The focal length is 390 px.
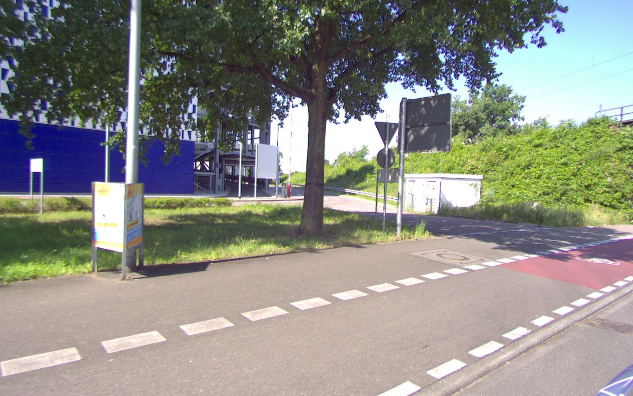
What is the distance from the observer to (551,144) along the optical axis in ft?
99.5

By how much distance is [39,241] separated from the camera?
8935 millimetres

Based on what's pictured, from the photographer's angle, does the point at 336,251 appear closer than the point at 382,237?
Yes

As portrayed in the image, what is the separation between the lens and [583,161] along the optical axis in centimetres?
2600

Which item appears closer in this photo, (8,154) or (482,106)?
(8,154)

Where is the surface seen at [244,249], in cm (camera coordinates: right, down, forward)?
(-141, 97, 763)

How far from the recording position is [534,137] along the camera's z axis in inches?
1293

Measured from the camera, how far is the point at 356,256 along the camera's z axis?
7816 millimetres

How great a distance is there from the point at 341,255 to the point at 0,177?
2667cm

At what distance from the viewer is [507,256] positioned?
29.4 feet

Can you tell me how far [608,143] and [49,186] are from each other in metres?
37.7

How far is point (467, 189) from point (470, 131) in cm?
4713

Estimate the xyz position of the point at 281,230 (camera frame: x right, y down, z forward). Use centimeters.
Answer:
(-110, 97, 1217)

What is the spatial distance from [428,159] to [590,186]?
25832 mm

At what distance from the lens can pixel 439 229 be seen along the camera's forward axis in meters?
13.8

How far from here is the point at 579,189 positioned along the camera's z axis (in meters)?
23.9

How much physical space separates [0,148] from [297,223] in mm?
23968

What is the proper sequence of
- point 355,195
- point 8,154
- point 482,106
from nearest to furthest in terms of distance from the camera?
1. point 8,154
2. point 355,195
3. point 482,106

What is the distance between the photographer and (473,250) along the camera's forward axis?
954 centimetres

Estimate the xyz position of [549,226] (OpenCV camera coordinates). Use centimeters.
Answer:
(952, 114, 1668)

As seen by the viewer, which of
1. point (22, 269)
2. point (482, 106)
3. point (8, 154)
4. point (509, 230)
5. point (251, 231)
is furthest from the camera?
point (482, 106)

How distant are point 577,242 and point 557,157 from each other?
60.7ft
